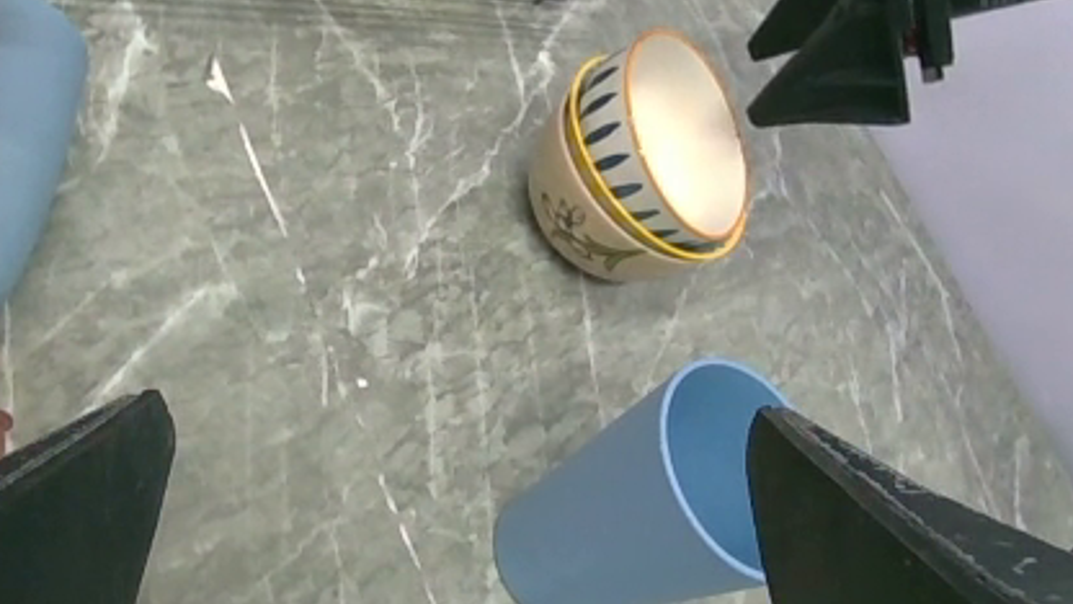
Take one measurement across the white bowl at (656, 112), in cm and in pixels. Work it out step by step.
Real span: about 11.0 cm
Edge pixels: (616, 54), (726, 237)
Span in pixels = sqrt((726 - 616)^2 + (237 - 54)^2) = 214 px
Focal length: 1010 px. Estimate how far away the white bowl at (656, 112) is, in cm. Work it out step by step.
Depth = focal length * real span / span in pixels = 1010 * 11.0 / 214 = 51.9 cm
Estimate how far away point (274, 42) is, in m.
0.515
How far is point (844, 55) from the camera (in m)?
0.486
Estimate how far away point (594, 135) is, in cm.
48.9
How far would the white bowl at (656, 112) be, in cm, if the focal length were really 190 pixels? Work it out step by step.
Depth = focal length * real span / span in pixels = 190 * 11.0 / 214 = 9.8 cm
